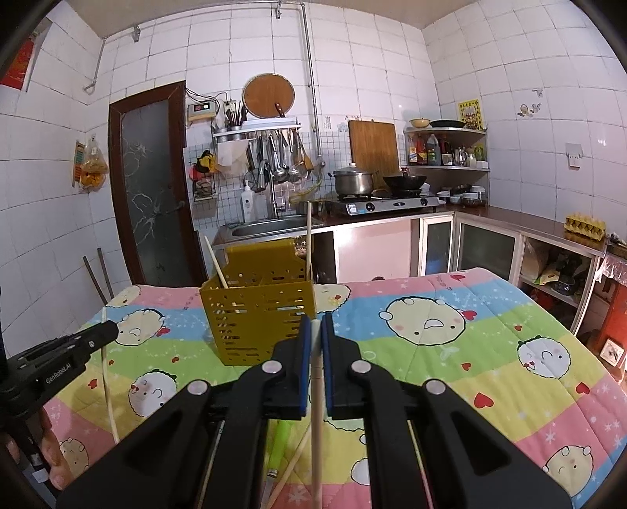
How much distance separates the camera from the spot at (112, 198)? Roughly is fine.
127 centimeters.
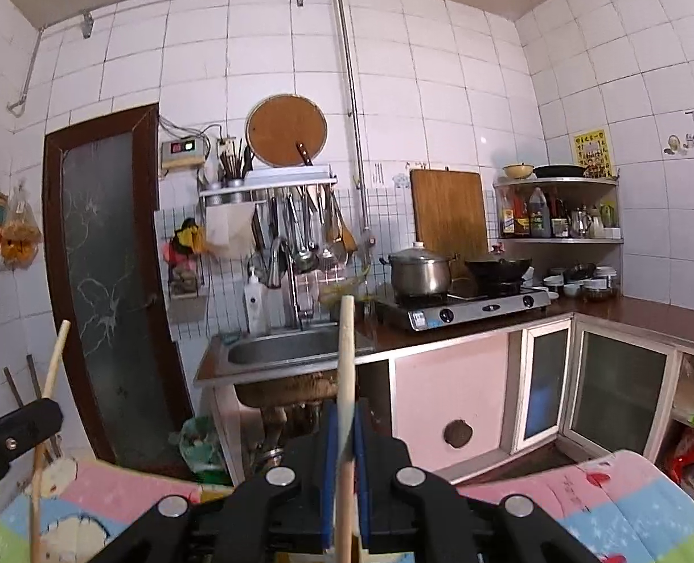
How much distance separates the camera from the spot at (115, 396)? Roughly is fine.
139 centimeters.
